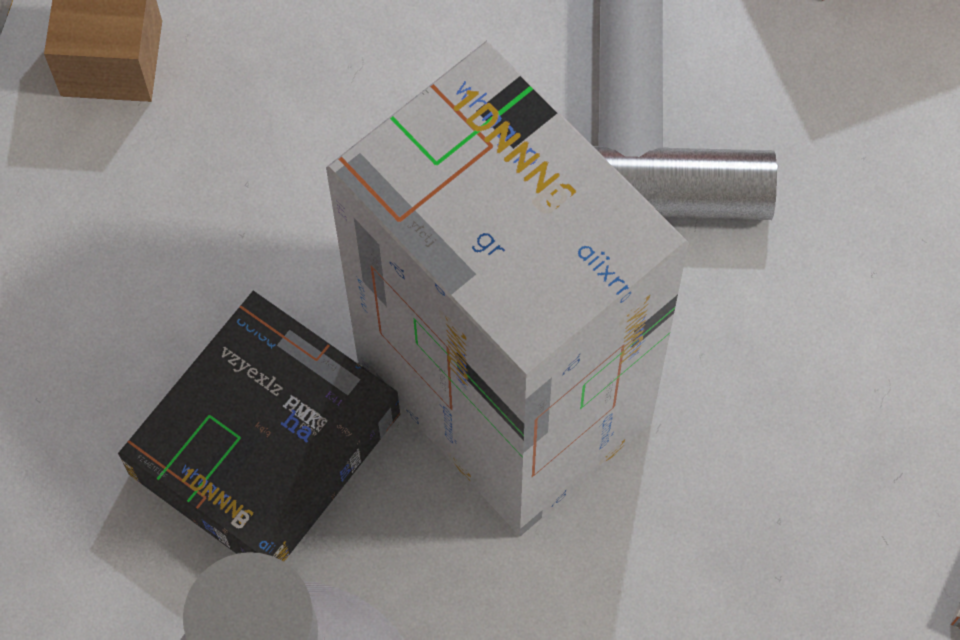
The direct distance between the cube near (104, 48) and the hammer near (641, 129) works out to 20.9 cm.
The distance separating the spot at pixel (801, 614) and the spot at pixel (291, 372) is roughly 20.7 cm.
In the comparison between the box near (505, 284) and the hammer near (641, 129), the closer to the camera is the box.
